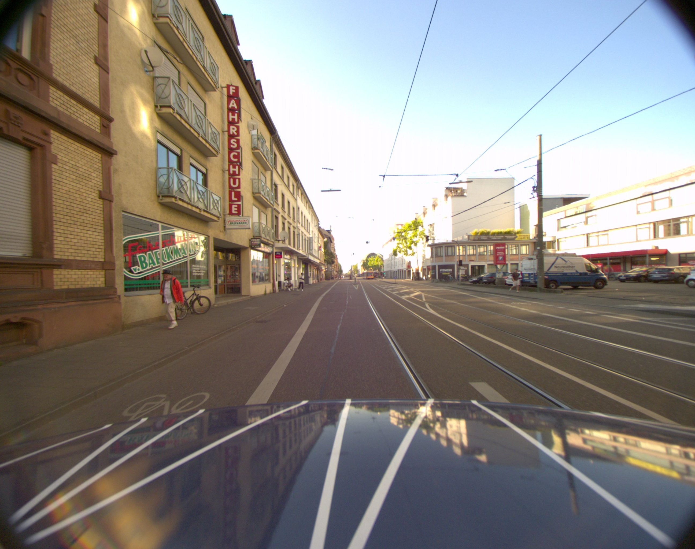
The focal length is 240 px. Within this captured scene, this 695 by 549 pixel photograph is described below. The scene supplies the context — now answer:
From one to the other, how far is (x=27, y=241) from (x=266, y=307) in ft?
28.2

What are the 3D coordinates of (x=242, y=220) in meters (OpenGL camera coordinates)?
(-5.19, 2.76, -11.94)

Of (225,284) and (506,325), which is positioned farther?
(225,284)

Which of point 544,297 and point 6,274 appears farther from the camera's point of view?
point 544,297

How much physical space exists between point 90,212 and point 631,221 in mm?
45012

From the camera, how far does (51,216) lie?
4.90 metres

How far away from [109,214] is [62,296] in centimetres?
235

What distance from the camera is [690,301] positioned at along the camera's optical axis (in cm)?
1361

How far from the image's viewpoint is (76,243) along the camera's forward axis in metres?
5.37

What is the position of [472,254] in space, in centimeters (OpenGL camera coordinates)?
(2023, 366, -4000)

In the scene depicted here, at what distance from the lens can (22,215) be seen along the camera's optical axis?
15.1ft

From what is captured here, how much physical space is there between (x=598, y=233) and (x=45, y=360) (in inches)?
1866

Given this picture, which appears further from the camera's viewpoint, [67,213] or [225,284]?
[225,284]

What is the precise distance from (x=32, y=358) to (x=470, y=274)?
143 feet

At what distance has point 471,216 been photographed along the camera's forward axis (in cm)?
4545

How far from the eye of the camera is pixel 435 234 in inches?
2135

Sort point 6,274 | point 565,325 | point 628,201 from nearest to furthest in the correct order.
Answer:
point 6,274, point 565,325, point 628,201

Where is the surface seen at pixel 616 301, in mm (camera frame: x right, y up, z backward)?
(15725, -1433, -14351)

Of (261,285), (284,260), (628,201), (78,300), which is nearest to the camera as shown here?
(78,300)

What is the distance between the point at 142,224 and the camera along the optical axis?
7.34 m

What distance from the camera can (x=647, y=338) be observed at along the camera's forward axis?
6.83 m

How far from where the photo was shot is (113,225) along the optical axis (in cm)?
637

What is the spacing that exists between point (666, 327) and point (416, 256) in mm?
60474
